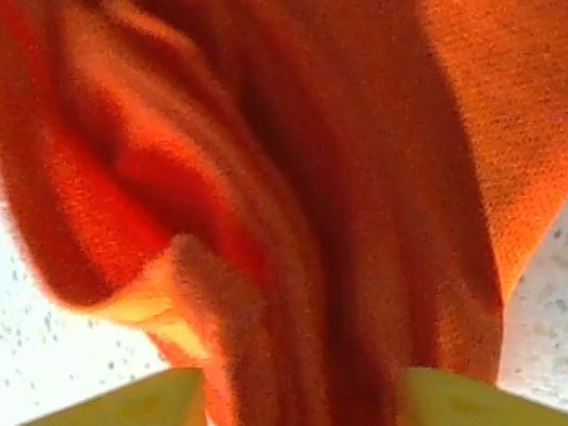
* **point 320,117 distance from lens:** 6.4 in
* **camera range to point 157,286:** 5.5 in
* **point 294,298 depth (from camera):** 5.9 in
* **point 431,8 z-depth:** 6.2 in
